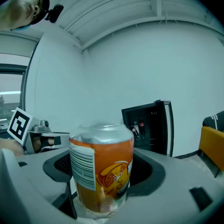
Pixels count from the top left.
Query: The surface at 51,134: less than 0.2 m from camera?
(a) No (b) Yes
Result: b
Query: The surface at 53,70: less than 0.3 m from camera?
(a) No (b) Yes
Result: a
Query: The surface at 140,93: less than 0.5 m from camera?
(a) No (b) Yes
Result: a
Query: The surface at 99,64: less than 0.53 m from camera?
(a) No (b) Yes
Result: a
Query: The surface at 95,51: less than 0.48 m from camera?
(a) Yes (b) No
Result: b
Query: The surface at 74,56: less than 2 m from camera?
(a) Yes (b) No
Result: a
